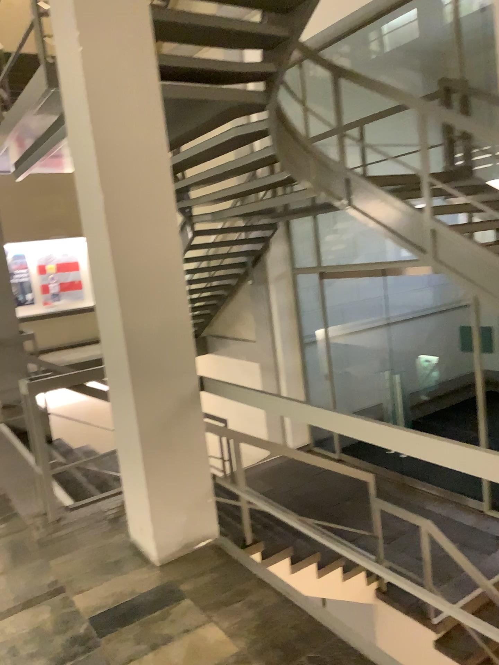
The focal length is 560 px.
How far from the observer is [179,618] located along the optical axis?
238 cm

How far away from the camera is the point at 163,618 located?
239cm

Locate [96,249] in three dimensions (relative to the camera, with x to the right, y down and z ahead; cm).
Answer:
(-72, -36, 263)

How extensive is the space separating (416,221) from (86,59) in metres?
2.61

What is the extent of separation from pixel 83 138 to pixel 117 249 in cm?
54

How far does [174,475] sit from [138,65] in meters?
2.04

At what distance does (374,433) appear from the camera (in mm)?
1827

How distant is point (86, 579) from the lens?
108 inches

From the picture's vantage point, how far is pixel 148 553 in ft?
9.36

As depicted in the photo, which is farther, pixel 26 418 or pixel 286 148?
pixel 286 148

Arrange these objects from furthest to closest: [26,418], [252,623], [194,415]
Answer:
[26,418] > [194,415] > [252,623]

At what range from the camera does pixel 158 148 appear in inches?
109

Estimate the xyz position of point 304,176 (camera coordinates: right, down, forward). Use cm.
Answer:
(48, -129, 485)

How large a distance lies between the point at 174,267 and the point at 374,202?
2282 millimetres

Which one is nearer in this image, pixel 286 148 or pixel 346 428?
pixel 346 428

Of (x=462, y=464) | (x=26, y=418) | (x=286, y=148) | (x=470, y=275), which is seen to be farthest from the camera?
(x=286, y=148)

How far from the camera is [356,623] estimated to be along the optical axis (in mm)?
2232

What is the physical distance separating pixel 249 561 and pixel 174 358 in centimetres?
107

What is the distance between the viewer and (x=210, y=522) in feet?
10.0

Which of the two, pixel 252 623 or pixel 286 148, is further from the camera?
pixel 286 148

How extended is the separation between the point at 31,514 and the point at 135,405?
1462 millimetres

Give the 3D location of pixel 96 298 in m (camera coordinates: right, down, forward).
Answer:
(-0.74, -0.13, 2.72)

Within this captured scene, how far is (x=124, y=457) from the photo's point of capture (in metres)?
2.86
